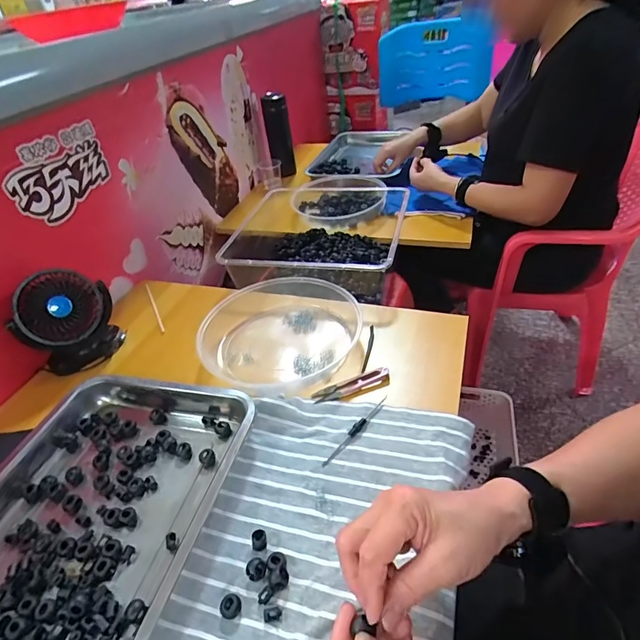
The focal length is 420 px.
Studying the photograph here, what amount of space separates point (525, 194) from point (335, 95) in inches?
44.45

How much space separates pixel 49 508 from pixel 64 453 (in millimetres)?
71

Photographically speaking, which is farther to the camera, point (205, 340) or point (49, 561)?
point (205, 340)

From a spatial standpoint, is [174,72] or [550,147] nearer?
[174,72]

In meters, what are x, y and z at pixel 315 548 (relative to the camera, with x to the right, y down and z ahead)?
(-0.004, 0.212, 0.386)

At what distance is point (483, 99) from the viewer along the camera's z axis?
39.69 inches

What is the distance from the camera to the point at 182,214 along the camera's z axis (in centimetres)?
90.0

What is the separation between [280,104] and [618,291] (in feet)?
4.085

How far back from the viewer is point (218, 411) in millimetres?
510

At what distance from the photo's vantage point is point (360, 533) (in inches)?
12.21

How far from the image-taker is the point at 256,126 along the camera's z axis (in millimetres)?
1131

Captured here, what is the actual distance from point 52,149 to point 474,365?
980 mm

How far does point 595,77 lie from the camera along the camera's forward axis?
2.694ft

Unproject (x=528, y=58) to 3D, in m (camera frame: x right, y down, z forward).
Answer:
(0.405, -0.507, 0.807)

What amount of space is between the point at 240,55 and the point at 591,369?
1.193 meters

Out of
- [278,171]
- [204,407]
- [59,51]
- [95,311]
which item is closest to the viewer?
[204,407]

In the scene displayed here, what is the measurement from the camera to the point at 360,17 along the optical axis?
55.55 inches

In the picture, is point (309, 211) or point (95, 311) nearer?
point (95, 311)

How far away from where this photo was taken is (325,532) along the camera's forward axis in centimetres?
39.5

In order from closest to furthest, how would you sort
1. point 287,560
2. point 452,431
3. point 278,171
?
point 287,560 → point 452,431 → point 278,171

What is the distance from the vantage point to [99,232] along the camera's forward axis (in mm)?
700

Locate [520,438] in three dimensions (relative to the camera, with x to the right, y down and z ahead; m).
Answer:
(0.499, 0.293, 1.035)

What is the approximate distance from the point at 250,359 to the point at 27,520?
11.65 inches
